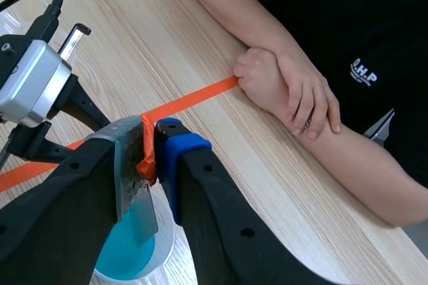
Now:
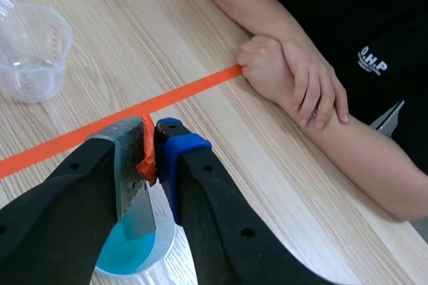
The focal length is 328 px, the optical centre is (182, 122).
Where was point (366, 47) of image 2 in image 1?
[358, 59]
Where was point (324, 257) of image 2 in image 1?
[318, 263]
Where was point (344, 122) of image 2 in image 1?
[337, 131]
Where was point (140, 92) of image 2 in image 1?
[140, 103]
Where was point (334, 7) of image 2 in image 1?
[326, 21]
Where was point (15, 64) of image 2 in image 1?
hidden
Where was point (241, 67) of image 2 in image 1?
[237, 79]
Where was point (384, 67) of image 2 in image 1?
[374, 78]
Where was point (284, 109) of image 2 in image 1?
[278, 119]
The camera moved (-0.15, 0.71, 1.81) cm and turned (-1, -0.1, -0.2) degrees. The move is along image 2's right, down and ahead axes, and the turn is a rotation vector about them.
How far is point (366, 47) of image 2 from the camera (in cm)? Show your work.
In image 1: (358, 59)
Lens distortion: small
With the camera's turn undone = (358, 59) rotated by (1, 0.1, 0.2) degrees = (360, 54)
Shift in y = 54 − 47 = 7 px, too small to triangulate
Estimated depth ≈ 51.2 cm
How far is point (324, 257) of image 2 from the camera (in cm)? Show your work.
In image 1: (318, 263)
Lens distortion: small
With the camera's turn undone = (318, 263) rotated by (1, 0.1, 0.2) degrees = (317, 257)
Shift in x = 317 − 324 = -7 px, too small to triangulate
Estimated depth ≈ 43.1 cm
